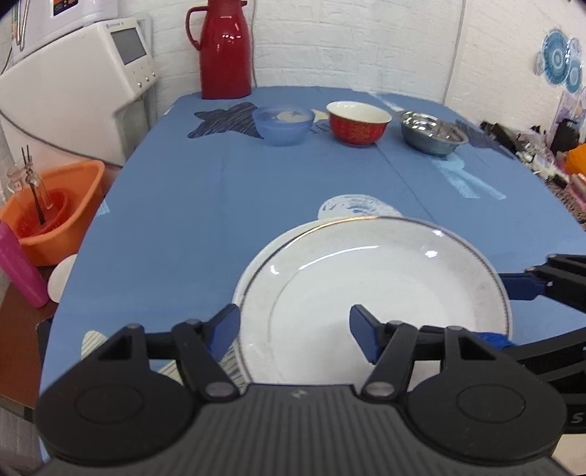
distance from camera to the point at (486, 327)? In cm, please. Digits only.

15.2

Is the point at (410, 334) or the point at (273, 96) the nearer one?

point at (410, 334)

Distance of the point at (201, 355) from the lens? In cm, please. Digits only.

7.5

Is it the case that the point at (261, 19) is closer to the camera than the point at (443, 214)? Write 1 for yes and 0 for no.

0

